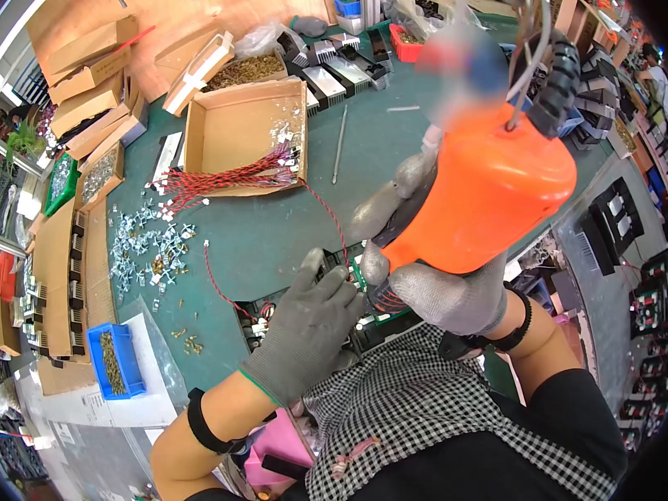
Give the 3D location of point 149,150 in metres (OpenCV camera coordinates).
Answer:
(-0.452, -0.246, 0.480)

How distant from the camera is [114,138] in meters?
0.455

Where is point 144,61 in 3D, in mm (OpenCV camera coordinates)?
(-555, -564, 448)

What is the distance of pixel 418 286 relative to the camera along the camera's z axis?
0.109 metres

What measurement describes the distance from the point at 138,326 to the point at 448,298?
1.688ft

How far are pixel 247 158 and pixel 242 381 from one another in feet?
1.154

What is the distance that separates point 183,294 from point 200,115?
336mm

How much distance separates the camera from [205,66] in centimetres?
39.3

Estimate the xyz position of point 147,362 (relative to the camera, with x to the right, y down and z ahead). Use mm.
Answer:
(-339, 214, 349)

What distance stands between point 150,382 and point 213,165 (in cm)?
42.7

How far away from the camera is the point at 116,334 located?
31.8 cm

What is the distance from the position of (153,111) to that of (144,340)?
63.7 centimetres

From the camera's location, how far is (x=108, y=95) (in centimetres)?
33.2

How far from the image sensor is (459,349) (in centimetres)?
22.8

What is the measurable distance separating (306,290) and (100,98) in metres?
0.636

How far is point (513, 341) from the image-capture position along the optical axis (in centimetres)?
20.3

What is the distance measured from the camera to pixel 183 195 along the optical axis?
38.1 centimetres

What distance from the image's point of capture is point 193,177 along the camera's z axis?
379mm
